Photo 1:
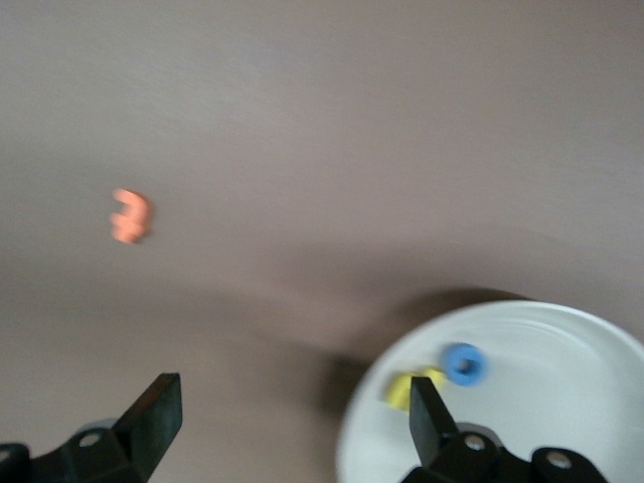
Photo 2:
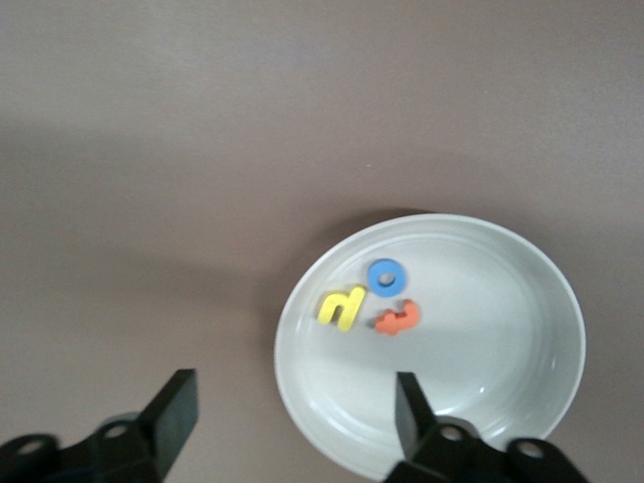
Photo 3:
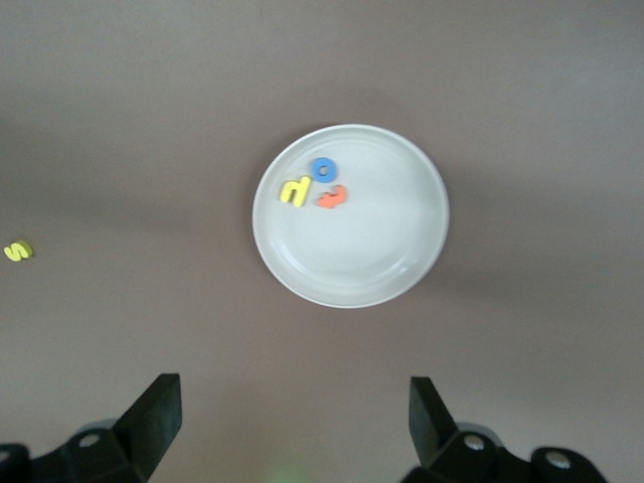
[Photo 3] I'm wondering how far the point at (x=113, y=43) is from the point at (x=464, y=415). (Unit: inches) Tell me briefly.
~23 in

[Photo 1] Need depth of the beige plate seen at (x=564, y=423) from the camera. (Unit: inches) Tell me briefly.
Around 10 in.

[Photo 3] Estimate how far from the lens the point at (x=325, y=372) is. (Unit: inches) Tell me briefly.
I'd estimate 20 in.

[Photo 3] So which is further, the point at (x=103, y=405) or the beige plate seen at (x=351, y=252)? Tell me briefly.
The point at (x=103, y=405) is further.

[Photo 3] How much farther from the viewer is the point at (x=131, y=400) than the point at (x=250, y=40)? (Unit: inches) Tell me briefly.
Estimated 7 in.

